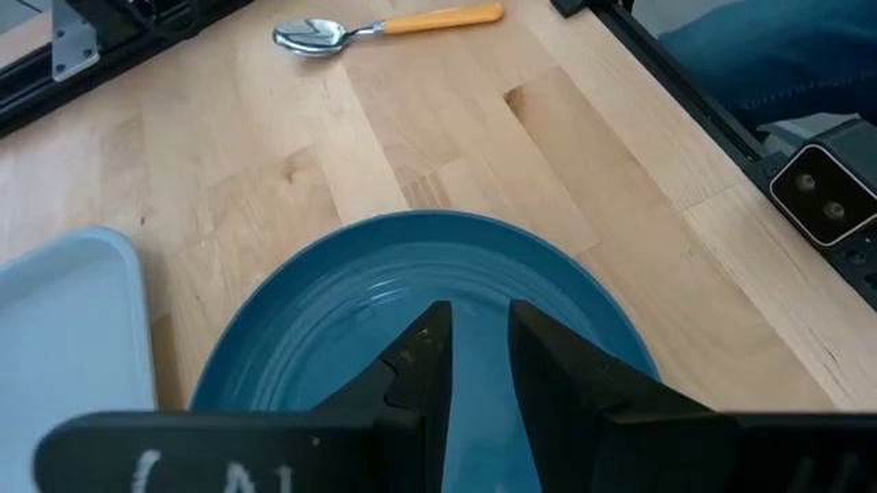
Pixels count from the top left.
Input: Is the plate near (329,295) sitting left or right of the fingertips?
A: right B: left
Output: B
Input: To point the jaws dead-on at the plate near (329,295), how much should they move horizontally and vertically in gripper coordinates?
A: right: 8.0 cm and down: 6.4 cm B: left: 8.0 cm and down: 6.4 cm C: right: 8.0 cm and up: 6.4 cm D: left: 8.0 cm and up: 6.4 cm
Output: B
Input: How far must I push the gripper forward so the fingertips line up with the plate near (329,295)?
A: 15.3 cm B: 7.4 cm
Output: A
